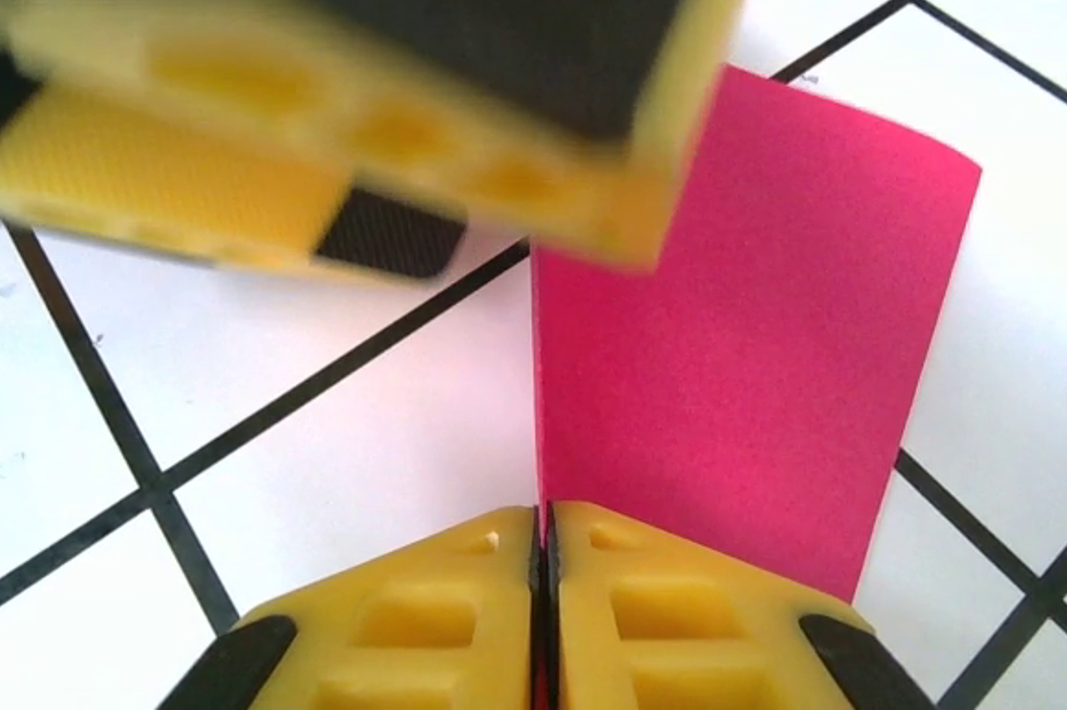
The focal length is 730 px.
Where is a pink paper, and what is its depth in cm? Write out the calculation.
Pixel: (725, 392)
Edges: (542, 252), (918, 376)
Apparent span = √((918 - 542)² + (376 - 252)²) = 396 px
Actual span ≈ 7.1 cm
Distance from the camera = focal length · actual span / apparent span = 730 · 7.1 / 396 = 13.1 cm
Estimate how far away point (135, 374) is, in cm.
12.7
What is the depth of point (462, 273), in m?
0.139
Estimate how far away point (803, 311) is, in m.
0.133
